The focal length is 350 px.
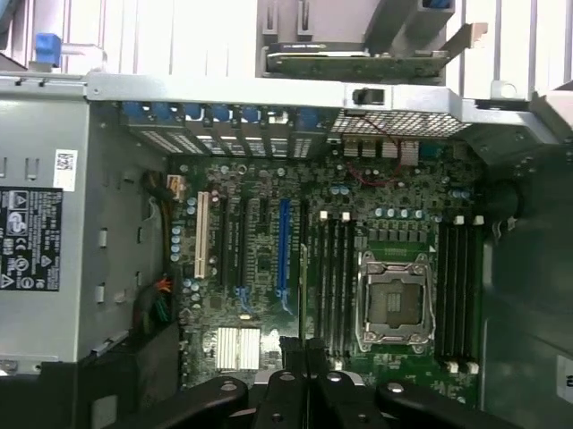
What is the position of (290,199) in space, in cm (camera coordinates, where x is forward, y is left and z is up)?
(36.4, -0.5, 2.0)

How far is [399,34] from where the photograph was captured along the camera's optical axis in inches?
14.90

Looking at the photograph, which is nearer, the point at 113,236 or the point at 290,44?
the point at 113,236

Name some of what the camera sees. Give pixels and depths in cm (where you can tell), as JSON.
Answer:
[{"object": "socket", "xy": [393, 299], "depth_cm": 36.0}, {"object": "ram", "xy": [304, 296]}]

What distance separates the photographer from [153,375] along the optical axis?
0.278m

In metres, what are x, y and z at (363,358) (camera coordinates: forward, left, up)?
(0.360, -0.080, -0.144)

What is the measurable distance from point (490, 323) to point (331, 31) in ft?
1.128

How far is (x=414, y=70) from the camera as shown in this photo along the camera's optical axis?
0.322 metres

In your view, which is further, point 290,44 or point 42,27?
point 42,27

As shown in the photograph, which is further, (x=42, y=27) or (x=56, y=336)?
(x=42, y=27)

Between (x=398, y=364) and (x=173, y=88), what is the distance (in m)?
0.329

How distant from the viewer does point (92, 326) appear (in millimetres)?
234

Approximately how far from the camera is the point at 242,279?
14.13 inches

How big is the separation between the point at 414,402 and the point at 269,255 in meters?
0.276

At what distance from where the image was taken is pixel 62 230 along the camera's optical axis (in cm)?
21.7

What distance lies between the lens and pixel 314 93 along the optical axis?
21.5 cm

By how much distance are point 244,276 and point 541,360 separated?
26.4cm

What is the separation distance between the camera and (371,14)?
37.8 centimetres
